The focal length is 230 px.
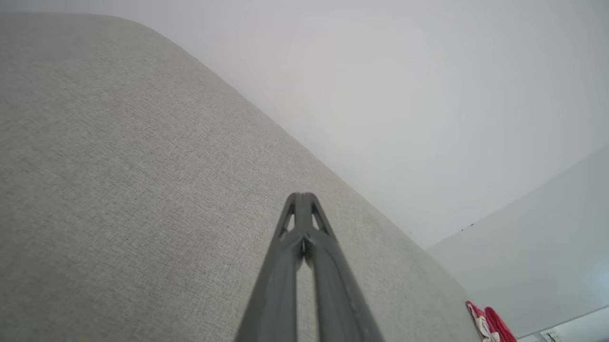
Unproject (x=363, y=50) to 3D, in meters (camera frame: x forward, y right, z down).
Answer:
(0.519, 0.134, -0.257)

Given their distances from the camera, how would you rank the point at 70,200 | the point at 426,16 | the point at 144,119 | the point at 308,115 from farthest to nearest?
the point at 308,115, the point at 426,16, the point at 144,119, the point at 70,200

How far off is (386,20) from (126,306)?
596 mm

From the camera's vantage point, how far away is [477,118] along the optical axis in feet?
1.922

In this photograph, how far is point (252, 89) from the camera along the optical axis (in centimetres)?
58.4

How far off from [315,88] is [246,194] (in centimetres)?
40.3

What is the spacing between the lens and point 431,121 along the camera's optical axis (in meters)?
0.603

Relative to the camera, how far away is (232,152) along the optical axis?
283 mm

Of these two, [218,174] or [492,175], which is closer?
[218,174]

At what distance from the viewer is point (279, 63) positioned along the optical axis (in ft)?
1.800

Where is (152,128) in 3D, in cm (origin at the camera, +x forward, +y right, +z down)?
(23.1, -15.3, -3.5)

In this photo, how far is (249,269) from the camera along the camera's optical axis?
0.201m

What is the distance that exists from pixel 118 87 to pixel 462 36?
62.2 cm

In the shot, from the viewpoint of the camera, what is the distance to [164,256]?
0.169 meters

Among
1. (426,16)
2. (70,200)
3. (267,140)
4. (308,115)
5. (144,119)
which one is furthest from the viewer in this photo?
(308,115)

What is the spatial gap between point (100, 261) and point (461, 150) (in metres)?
0.766

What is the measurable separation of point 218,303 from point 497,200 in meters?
0.885

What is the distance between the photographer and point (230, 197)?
0.235 metres

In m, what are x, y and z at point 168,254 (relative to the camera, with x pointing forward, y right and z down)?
(0.171, -0.101, 0.068)

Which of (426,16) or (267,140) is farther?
(426,16)

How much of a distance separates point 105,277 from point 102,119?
0.139 meters

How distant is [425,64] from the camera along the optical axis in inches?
20.70

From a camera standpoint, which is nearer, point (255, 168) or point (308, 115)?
point (255, 168)
